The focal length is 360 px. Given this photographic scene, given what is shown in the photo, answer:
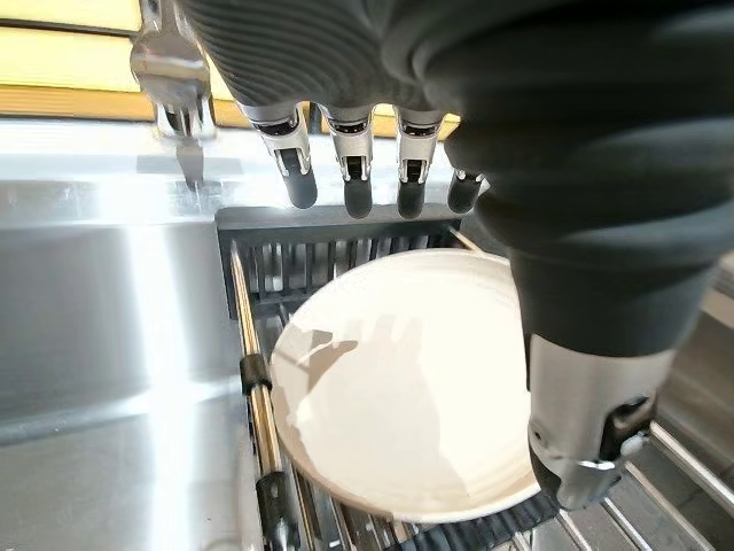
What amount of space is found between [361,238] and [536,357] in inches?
11.02

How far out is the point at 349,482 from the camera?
7.39 inches

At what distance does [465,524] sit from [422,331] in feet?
0.417

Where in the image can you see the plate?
[406, 385]

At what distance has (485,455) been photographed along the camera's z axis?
20.8 centimetres

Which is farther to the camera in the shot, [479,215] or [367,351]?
[367,351]

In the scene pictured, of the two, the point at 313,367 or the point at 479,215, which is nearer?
the point at 479,215

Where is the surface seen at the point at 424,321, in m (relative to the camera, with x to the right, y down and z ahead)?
(0.039, 0.020, 0.281)

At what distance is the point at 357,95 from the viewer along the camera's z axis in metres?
0.080

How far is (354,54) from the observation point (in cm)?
6.5

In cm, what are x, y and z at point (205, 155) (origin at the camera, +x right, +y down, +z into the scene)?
(-14.6, -12.2, 30.9)

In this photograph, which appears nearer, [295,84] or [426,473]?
[295,84]

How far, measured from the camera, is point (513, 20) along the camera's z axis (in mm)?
44

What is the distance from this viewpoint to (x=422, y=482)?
0.644 ft

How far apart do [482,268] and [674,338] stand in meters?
0.232

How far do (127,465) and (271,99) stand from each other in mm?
390

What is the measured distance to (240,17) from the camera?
0.061 m

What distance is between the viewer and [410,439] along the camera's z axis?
0.222 meters
